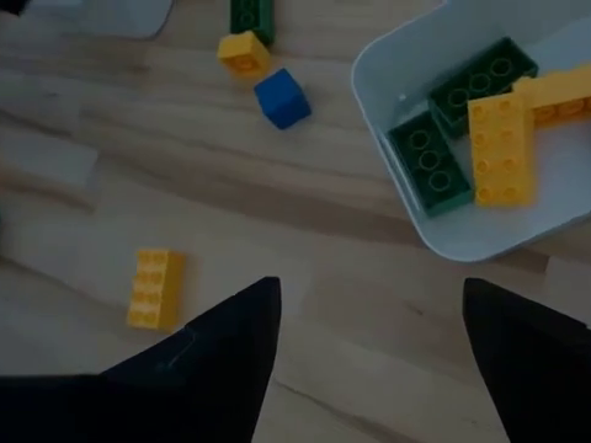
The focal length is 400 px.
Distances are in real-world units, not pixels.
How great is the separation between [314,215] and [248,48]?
0.487ft

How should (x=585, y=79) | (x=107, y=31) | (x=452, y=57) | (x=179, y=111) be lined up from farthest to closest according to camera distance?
(x=107, y=31), (x=179, y=111), (x=452, y=57), (x=585, y=79)

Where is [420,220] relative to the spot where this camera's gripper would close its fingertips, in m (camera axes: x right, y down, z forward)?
(0.045, -0.020, 0.100)

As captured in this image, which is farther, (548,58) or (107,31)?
(107,31)

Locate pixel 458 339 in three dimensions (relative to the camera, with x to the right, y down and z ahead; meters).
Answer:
(0.105, 0.076, 0.246)

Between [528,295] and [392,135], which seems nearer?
[528,295]

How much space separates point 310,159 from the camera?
0.320 m

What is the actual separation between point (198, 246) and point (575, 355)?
1.037 feet

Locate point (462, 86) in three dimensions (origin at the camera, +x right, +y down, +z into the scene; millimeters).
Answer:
(113, -92, 260)

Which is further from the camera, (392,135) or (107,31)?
(107,31)

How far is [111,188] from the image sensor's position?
1.340 ft

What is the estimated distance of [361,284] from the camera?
281 millimetres

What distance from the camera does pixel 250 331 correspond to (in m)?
0.082

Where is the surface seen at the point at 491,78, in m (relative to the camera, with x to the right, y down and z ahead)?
(0.129, -0.095, 0.250)

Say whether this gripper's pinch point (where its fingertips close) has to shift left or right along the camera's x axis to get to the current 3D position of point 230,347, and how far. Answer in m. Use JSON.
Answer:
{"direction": "left", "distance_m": 0.033}

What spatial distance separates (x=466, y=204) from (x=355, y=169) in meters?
0.087

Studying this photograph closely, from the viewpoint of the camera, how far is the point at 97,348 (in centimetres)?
37.3

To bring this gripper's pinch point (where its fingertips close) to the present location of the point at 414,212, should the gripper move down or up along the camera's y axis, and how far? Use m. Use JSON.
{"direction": "up", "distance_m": 0.024}

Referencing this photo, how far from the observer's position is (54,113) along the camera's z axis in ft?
1.547

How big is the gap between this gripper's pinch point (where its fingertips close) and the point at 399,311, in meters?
0.171

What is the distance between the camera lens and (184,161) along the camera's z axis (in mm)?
376

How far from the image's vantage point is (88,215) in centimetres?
41.4

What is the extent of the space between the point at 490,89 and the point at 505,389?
0.732 ft

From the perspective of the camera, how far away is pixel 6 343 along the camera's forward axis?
425mm

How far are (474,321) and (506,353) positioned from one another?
15 millimetres

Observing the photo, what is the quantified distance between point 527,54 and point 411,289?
182 millimetres

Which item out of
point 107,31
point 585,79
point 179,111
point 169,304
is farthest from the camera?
point 107,31
